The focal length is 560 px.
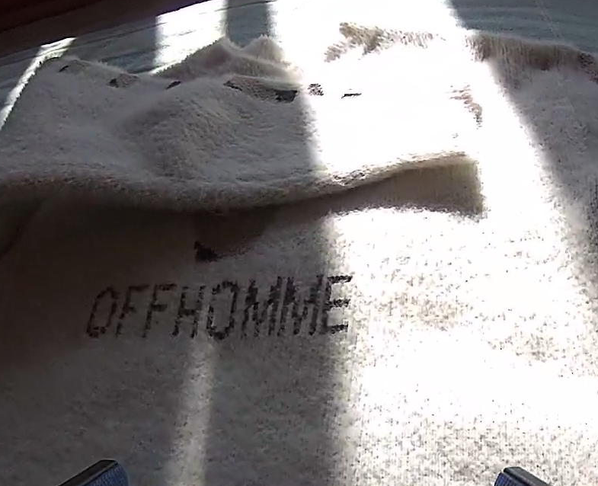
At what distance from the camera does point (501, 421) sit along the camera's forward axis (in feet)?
0.733

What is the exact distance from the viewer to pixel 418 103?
378 millimetres

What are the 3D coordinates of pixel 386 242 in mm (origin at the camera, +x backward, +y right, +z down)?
(-302, 47, -1)

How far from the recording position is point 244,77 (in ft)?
1.404

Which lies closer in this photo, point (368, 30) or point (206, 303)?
point (206, 303)

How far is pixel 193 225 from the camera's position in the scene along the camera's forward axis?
0.346 meters

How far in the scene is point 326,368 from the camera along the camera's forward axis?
26.2 cm

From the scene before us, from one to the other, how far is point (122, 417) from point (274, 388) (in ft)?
0.265

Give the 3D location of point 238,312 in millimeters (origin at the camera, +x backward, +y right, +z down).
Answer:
(-296, -32, 36)

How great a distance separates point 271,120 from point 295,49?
112 millimetres

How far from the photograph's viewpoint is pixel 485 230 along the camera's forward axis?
293 mm

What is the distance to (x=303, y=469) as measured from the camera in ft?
0.761

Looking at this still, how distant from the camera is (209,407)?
0.263m

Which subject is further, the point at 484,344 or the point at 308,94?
the point at 308,94

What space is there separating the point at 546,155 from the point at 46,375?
31.7 centimetres

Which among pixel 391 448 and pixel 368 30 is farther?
pixel 368 30

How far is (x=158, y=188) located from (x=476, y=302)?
0.198 m
